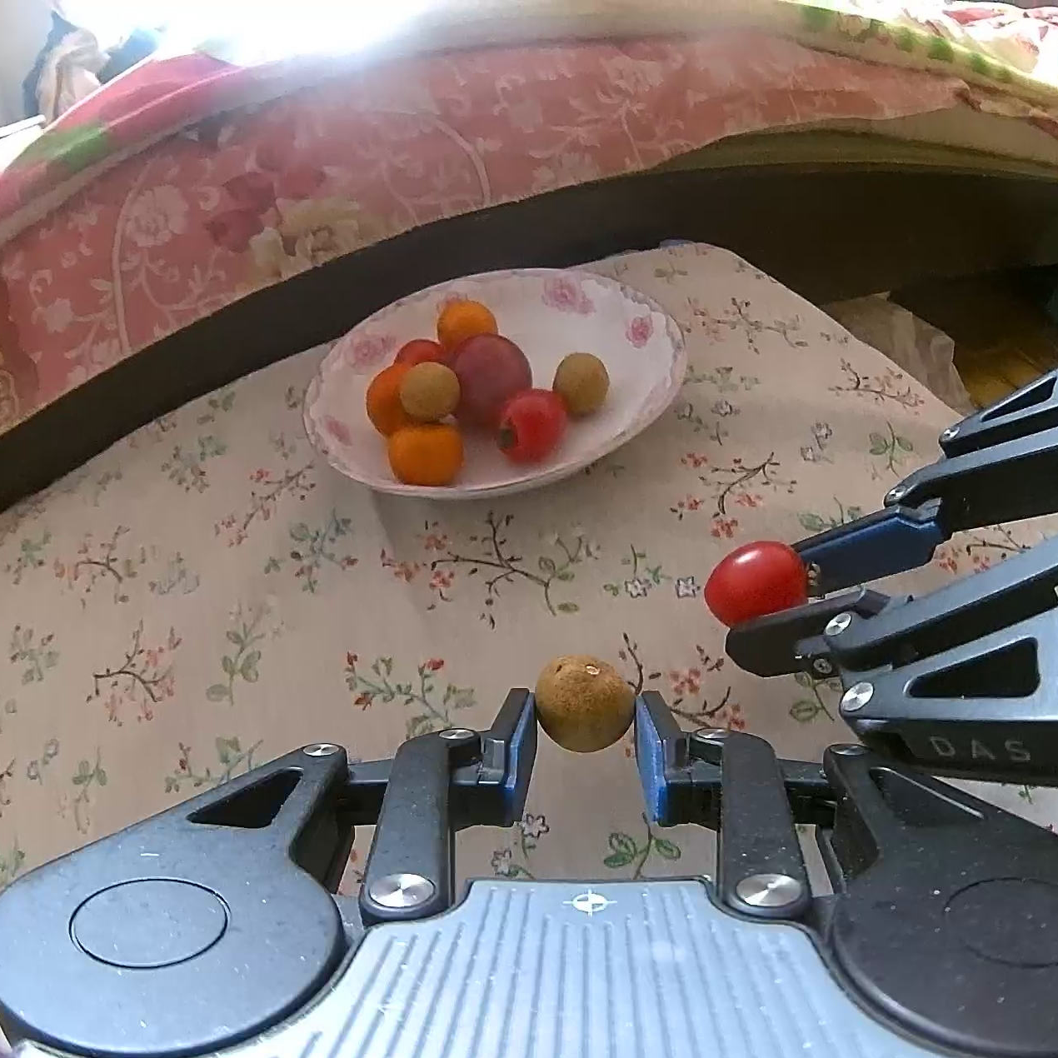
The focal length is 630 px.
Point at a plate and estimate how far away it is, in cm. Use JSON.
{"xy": [556, 313], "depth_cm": 33.0}
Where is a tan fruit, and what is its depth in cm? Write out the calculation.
Pixel: (583, 701)
Edges: (584, 655), (584, 751)
Size in the image = 751 - 655 = 96 px
Physical size ≈ 2.4 cm
Depth = focal length · physical size / size in the image = 630 · 2.4 / 96 = 15.8 cm
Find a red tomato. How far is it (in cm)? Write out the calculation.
Pixel: (764, 576)
Edges: (704, 596), (803, 564)
Size in the image = √((803 - 704)² + (596 - 564)²) = 104 px
Physical size ≈ 3.1 cm
Depth = focal length · physical size / size in the image = 630 · 3.1 / 104 = 18.8 cm
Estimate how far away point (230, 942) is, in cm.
4.3
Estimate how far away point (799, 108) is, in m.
0.387
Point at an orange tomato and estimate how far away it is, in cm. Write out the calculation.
Pixel: (421, 452)
Edges: (388, 454), (463, 454)
Size in the image = 463 - 388 = 75 px
Physical size ≈ 3.1 cm
Depth = focal length · physical size / size in the image = 630 · 3.1 / 75 = 26.0 cm
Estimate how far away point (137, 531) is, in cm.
26.8
